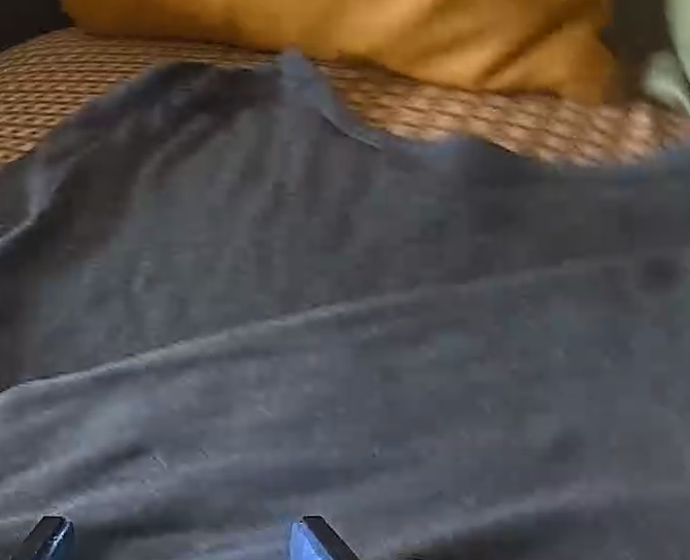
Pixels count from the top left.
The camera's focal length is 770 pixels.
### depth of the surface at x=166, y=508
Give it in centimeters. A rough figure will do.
24

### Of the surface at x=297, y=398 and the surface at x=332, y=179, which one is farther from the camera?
surface at x=332, y=179

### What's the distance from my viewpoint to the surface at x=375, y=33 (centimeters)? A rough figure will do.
40

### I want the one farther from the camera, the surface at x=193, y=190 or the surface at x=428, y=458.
surface at x=193, y=190

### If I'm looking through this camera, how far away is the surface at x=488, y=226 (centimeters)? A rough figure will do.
32

